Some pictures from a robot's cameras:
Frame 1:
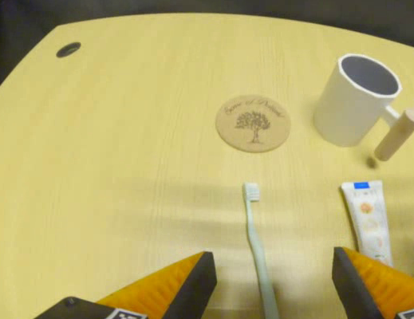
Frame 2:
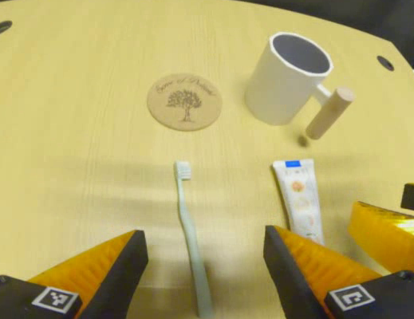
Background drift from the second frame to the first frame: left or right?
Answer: right
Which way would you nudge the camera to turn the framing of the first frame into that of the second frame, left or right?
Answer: right
